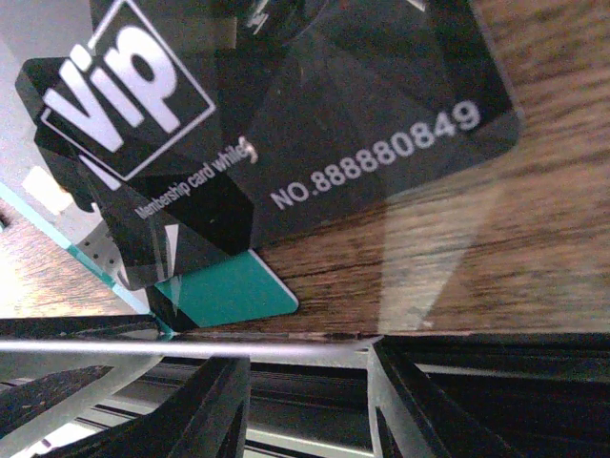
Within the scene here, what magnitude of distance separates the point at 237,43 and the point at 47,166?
49mm

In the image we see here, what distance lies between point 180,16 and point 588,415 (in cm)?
10.5

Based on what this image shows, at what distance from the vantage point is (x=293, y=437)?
0.111m

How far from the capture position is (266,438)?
0.120 m

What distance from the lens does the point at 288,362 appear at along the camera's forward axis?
0.397 ft

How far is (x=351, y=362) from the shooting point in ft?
0.349

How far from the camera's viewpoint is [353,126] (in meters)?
0.041

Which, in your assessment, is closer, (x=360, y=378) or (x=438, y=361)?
(x=438, y=361)

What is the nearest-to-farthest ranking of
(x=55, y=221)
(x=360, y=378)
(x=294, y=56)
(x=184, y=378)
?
(x=294, y=56) → (x=55, y=221) → (x=360, y=378) → (x=184, y=378)

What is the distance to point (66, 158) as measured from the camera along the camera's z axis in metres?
0.063

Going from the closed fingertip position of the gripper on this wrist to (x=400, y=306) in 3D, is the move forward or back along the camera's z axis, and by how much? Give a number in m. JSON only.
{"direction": "back", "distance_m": 0.037}

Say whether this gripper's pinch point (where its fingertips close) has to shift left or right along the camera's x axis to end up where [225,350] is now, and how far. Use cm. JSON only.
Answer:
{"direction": "left", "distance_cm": 1.9}

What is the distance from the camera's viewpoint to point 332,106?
0.131 ft

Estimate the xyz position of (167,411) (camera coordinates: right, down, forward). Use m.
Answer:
(-0.022, 0.030, 0.060)

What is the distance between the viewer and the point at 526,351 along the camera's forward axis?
0.261 ft

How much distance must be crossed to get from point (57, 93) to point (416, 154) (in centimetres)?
5.1

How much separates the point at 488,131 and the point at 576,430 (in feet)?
0.260

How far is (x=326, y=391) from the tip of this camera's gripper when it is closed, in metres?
0.028

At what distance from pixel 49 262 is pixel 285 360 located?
7.5 cm

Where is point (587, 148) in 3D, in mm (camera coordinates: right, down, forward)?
(27, -8, 34)

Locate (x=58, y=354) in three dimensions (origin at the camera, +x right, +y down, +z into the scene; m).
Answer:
(-0.055, 0.028, 0.082)

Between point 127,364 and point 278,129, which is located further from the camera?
point 127,364

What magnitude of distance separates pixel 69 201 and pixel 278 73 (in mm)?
55

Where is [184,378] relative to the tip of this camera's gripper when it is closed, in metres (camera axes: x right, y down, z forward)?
(-0.053, 0.030, 0.064)

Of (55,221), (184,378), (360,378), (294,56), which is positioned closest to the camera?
(294,56)

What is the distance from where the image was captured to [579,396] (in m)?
0.081

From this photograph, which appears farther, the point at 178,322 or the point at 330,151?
the point at 178,322
